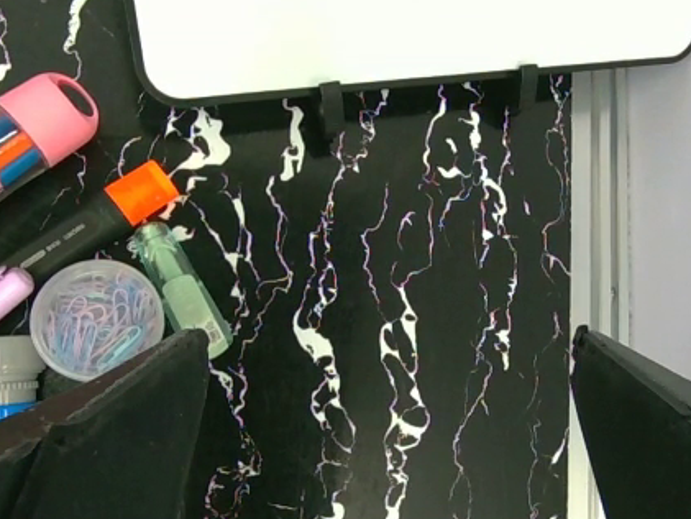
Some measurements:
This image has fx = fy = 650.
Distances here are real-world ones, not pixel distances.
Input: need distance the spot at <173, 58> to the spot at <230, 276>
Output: Roughly 0.129m in a straight line.
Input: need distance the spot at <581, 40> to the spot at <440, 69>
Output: Roughly 0.114m in a straight line.
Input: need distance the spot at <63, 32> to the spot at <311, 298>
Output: Roughly 0.221m in a straight line.
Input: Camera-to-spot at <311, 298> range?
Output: About 0.399m from the camera.
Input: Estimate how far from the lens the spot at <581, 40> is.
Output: It's roughly 0.450m from the lens.
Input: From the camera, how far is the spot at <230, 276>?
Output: I'd estimate 0.390m.
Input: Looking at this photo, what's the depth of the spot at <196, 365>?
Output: Somewhere near 0.144m.
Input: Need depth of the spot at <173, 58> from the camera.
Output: Estimated at 0.370m.
